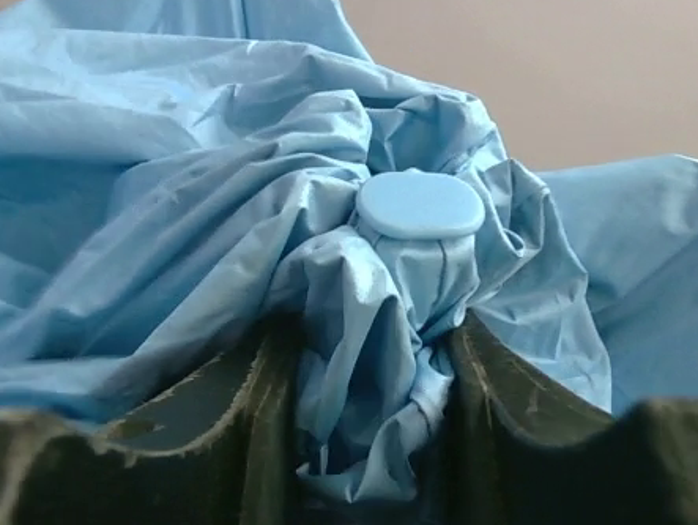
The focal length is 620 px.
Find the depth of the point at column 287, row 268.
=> ~115 millimeters
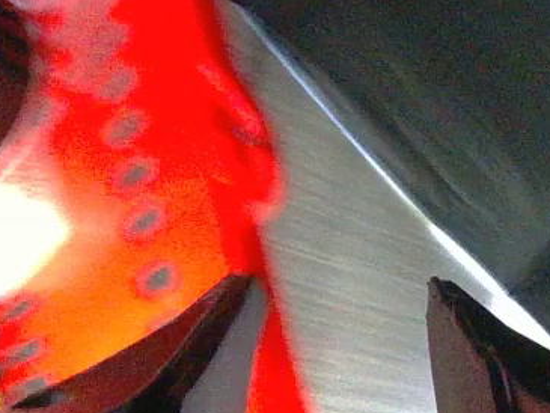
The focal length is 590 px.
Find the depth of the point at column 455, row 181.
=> ~553 millimeters
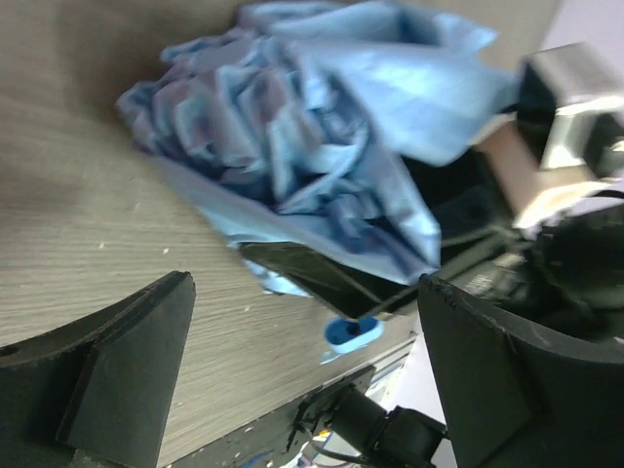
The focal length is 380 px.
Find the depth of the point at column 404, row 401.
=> ~783 millimeters
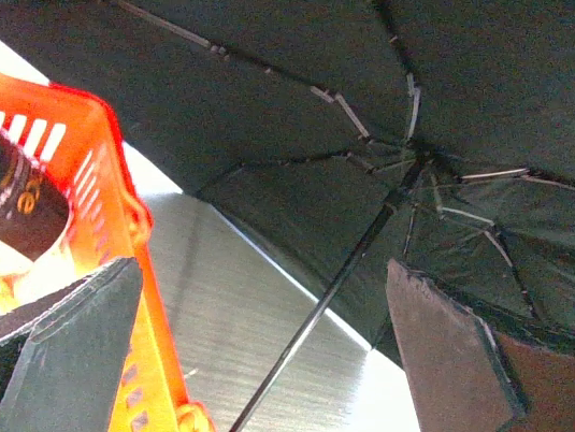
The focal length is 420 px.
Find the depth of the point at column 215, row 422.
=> ~505 millimeters
